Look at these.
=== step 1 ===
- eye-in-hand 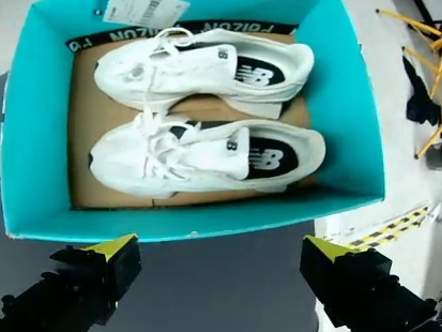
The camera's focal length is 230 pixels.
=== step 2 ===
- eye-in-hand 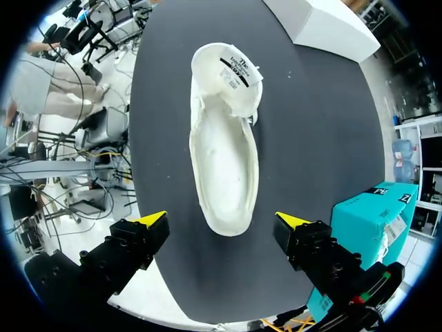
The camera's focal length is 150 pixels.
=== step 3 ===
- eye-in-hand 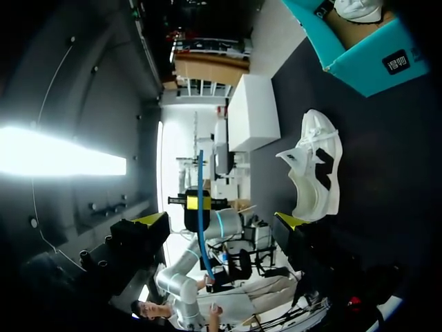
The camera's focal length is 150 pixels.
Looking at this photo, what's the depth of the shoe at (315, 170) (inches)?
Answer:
11.1
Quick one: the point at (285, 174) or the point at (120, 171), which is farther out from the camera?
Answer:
point at (120, 171)
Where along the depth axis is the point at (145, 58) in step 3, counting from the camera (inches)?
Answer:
114.8
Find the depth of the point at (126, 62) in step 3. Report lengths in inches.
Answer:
96.6
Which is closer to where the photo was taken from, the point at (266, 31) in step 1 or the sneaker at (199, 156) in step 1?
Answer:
sneaker at (199, 156) in step 1
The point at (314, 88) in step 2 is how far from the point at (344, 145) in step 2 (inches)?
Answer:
5.8
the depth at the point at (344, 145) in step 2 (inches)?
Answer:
9.6
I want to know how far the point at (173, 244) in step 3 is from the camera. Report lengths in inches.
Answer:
174.7
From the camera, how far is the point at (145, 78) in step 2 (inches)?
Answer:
10.0
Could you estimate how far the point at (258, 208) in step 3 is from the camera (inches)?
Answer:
31.8
